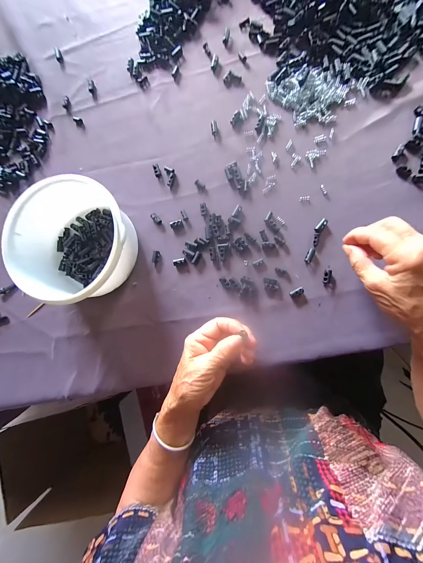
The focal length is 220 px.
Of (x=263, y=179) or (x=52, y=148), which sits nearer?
(x=263, y=179)

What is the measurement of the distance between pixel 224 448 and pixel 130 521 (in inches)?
5.12

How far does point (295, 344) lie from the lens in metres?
0.289

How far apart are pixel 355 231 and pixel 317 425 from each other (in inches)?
9.15

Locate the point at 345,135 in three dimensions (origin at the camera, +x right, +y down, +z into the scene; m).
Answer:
(0.187, -0.204, 0.303)

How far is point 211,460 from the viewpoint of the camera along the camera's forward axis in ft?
0.846

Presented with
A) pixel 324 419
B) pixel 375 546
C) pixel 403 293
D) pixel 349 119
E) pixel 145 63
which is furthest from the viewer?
pixel 145 63

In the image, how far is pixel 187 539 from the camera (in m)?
0.187

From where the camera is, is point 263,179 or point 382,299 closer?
point 382,299

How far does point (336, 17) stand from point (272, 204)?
0.268 m

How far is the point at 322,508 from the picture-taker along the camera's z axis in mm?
177

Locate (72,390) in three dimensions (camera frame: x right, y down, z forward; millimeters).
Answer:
(-211, 165, 329)

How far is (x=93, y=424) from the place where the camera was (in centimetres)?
82.2

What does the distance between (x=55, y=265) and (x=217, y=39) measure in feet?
1.425

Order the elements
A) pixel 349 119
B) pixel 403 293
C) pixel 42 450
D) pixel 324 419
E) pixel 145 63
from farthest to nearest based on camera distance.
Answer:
pixel 42 450 > pixel 145 63 > pixel 349 119 > pixel 324 419 > pixel 403 293

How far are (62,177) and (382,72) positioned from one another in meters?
0.447

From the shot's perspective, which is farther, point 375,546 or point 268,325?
point 268,325

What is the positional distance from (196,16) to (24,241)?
0.434 m

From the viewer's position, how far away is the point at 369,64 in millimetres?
297

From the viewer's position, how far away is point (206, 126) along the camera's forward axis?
0.334 meters

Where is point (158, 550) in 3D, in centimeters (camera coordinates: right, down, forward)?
(-5.0, 25.5, 20.6)

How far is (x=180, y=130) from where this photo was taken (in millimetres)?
340

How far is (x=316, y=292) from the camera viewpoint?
29.5 centimetres
